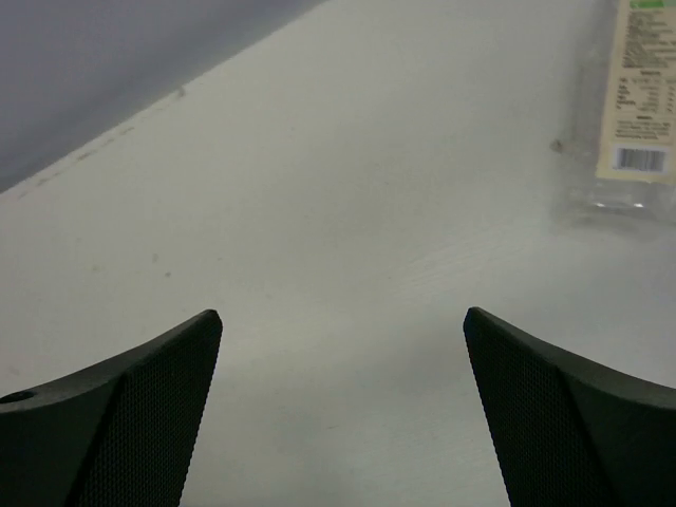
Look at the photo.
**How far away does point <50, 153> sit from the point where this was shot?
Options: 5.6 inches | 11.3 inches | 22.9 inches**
22.9 inches

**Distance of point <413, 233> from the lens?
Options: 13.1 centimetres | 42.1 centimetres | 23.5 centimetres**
42.1 centimetres

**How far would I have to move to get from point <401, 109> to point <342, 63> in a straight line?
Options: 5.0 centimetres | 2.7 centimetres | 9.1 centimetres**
9.1 centimetres

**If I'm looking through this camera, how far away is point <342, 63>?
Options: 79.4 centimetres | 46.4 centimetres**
46.4 centimetres

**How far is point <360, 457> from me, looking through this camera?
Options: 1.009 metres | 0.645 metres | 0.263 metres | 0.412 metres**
0.412 metres

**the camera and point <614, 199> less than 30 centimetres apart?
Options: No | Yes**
No

